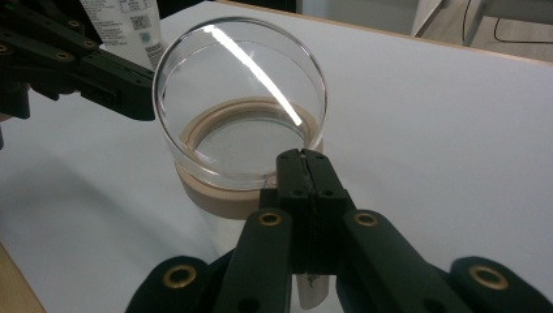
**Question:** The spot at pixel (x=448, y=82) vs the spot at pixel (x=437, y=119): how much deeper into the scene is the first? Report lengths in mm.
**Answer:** ~45mm.

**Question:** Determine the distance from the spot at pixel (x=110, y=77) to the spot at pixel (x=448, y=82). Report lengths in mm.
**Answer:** ~354mm.

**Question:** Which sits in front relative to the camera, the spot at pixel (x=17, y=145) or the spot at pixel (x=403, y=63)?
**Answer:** The spot at pixel (x=17, y=145).

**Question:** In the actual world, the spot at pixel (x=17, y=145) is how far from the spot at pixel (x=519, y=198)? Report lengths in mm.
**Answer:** ~486mm.

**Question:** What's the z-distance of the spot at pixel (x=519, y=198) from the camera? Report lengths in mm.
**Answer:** ~222mm.

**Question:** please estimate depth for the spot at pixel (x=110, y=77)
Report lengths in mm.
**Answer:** ~163mm.

